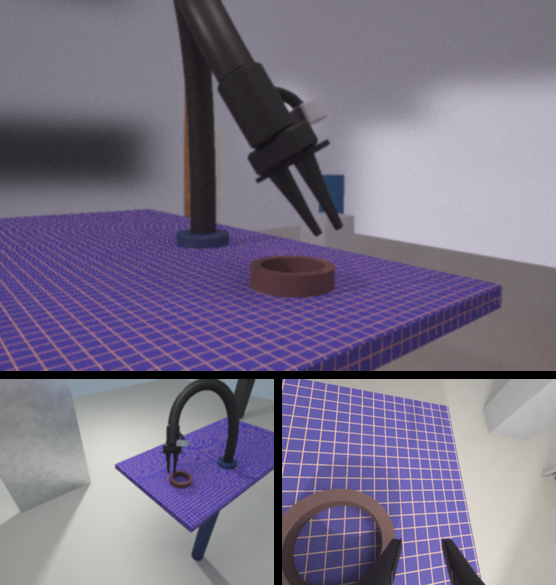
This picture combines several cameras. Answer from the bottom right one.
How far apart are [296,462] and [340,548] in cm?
10.0

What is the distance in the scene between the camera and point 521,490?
145.6cm

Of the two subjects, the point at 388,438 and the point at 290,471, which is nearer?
the point at 290,471

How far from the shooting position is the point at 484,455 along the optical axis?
1454mm

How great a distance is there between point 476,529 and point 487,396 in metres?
1.472

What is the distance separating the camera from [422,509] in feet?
0.633

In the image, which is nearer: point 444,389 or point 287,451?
point 287,451

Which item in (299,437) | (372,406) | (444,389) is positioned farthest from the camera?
(444,389)

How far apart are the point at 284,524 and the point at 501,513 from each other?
1426mm

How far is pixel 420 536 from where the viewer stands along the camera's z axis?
0.182 meters

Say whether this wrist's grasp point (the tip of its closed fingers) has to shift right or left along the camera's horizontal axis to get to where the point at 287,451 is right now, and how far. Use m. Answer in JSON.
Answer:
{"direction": "left", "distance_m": 0.141}

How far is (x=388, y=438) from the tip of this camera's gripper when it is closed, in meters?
0.149

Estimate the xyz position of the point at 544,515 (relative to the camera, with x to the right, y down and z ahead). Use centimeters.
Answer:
(114.8, 30.4, 144.5)

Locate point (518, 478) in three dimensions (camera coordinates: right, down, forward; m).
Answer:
(0.940, -0.035, 1.496)

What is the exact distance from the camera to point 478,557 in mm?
1110

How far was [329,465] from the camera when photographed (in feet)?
0.576

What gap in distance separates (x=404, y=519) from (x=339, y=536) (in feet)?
0.224

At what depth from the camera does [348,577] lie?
0.148m

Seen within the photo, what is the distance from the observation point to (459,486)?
22.1 centimetres

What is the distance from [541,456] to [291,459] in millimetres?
2160

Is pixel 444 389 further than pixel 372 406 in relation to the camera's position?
Yes

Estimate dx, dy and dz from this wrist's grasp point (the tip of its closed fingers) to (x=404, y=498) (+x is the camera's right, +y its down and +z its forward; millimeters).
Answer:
(-19, -22, 81)

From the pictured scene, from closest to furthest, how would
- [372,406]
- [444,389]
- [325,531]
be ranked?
[325,531]
[372,406]
[444,389]

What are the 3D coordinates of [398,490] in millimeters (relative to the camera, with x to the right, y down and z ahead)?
(-25, 10, 191)

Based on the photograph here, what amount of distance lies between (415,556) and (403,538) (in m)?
0.023

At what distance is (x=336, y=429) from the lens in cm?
19.2
